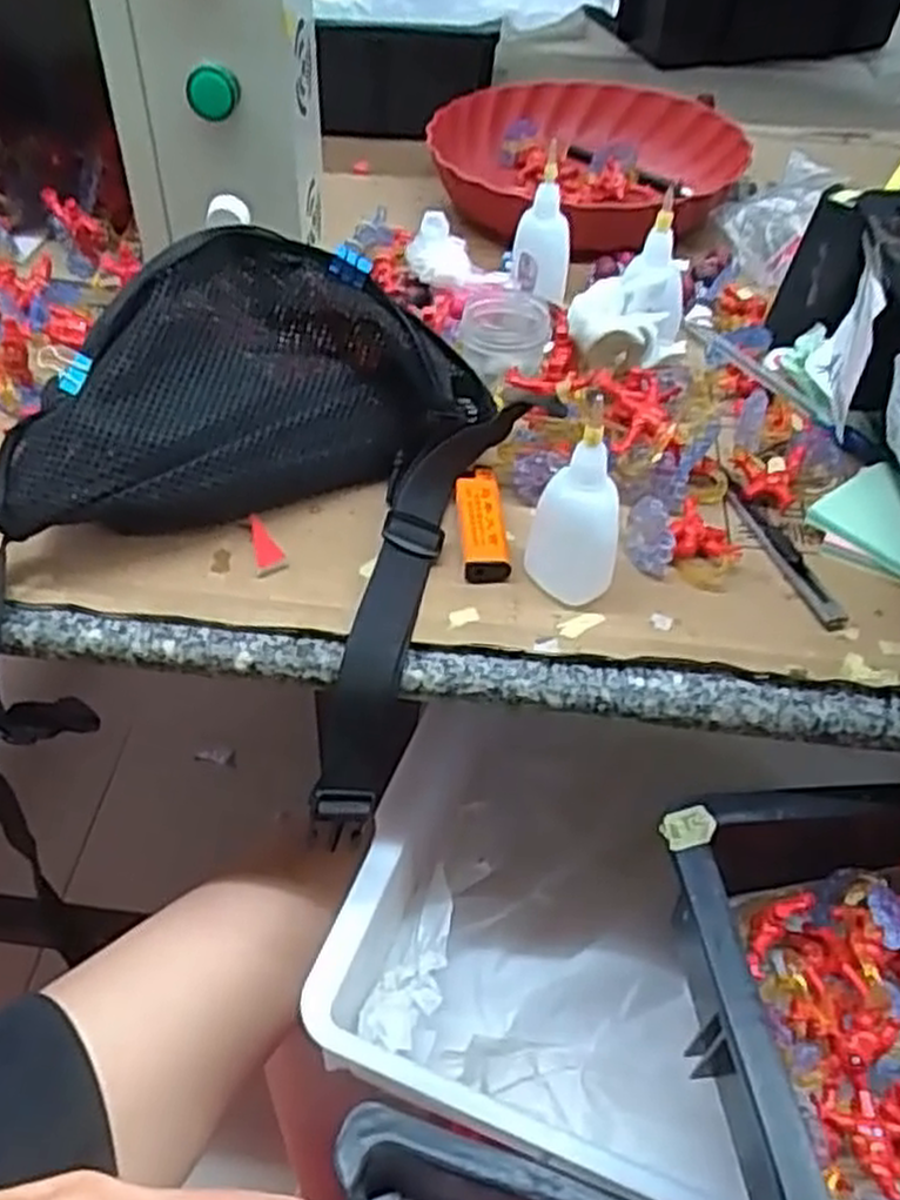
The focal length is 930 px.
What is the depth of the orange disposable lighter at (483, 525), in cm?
48.0
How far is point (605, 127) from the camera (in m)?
0.712
